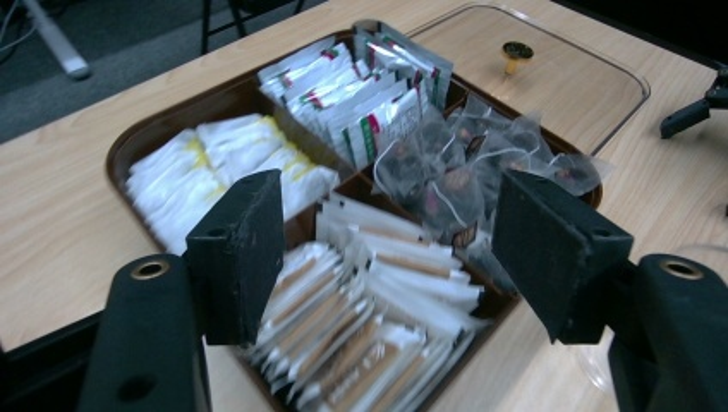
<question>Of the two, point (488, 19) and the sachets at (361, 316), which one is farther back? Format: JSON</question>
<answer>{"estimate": "point (488, 19)"}</answer>
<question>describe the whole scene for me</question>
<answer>a black two-jawed gripper is held open over a brown divided tray on a light wood table. the tray's compartments hold white packets with yellow marks, silvery packets, pouches that look like tea bags, and slim brown and white sachets. behind it there's a clear lid with a dark and gold knob, and a dark floor shows in the corner.</answer>
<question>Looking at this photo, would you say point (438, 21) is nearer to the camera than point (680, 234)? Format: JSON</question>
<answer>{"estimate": false}</answer>
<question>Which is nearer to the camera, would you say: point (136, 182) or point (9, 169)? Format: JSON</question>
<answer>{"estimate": "point (136, 182)"}</answer>
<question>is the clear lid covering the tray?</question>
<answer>no, it's lying on the table behind the tray.</answer>
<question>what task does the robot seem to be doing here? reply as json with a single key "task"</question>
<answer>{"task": "reaching toward a divided tray of packets and tea bags, probably to pick one up"}</answer>
